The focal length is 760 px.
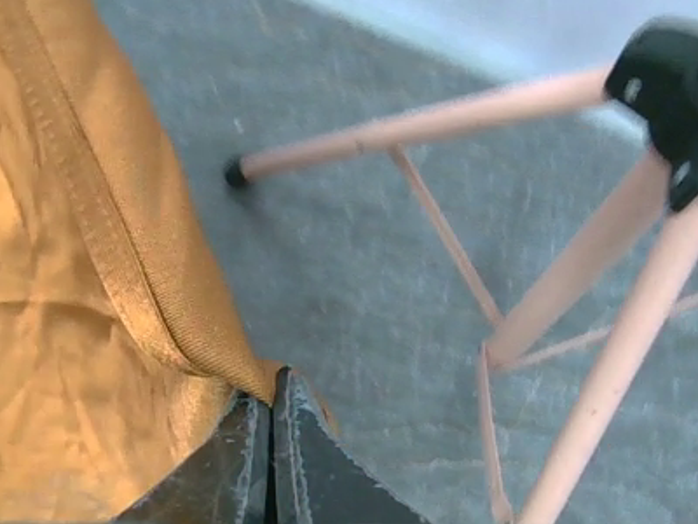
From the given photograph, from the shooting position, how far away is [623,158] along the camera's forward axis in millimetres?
548

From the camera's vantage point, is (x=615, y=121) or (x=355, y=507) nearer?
(x=355, y=507)

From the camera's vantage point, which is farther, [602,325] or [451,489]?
[602,325]

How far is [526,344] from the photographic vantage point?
15.47 inches

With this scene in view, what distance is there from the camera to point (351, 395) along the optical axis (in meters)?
0.449

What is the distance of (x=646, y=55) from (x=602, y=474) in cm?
28.8

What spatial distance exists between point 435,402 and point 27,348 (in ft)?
0.774

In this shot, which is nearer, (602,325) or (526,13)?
(602,325)

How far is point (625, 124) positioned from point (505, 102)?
0.309 m

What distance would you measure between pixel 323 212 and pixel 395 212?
4.8 centimetres

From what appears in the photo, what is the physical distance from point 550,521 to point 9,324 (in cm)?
24.9

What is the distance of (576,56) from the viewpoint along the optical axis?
21.99 inches

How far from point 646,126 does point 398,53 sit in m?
0.352

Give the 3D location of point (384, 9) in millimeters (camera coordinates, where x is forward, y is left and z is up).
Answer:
(580, -25, 188)

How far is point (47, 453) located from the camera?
1.085ft

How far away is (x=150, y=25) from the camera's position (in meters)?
0.554

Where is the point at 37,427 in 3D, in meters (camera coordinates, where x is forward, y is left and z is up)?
(0.333, 0.144, -0.076)

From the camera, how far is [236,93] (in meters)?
0.535

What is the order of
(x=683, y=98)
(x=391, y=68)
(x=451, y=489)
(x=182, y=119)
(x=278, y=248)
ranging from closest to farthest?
(x=683, y=98) < (x=451, y=489) < (x=278, y=248) < (x=182, y=119) < (x=391, y=68)

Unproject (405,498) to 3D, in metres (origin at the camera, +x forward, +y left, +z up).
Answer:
(0.426, -0.032, -0.135)

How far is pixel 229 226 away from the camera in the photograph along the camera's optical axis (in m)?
0.489

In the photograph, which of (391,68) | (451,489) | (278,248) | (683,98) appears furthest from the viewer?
(391,68)

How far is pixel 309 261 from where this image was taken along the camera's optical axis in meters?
0.485
